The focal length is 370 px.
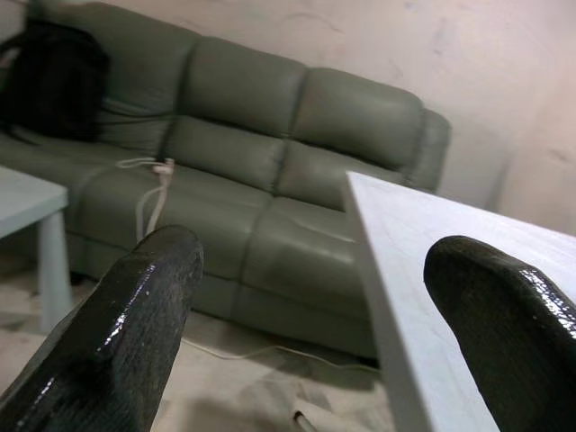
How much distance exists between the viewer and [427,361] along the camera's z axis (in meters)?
0.276

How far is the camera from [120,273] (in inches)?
2.74

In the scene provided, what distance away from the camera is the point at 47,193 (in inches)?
34.65

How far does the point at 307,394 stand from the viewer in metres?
1.078

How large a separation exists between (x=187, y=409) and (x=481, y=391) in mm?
1011

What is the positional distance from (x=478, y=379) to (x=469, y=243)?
0.032 meters

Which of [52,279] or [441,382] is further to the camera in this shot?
[52,279]

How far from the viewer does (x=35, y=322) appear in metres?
1.032

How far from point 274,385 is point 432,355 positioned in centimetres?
89.4

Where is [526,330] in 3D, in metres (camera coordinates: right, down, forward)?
(0.042, 0.021, 0.065)

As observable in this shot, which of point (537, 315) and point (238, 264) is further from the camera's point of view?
point (238, 264)

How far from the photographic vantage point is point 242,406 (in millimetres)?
977

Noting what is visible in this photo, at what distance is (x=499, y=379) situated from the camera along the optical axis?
0.072 m

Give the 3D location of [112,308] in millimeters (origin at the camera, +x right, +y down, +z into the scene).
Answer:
(-30, 16, 61)

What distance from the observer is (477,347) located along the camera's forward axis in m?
0.080

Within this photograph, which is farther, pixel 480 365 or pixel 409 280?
pixel 409 280

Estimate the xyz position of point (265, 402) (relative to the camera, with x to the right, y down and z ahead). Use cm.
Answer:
(-7.4, 52.6, 101.0)

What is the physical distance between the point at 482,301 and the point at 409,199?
2.280 feet

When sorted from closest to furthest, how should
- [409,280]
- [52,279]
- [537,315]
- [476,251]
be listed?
[537,315], [476,251], [409,280], [52,279]

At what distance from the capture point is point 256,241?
1.028m

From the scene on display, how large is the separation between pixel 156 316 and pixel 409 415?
236 mm

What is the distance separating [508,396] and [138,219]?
3.471ft

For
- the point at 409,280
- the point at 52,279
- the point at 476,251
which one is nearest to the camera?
the point at 476,251
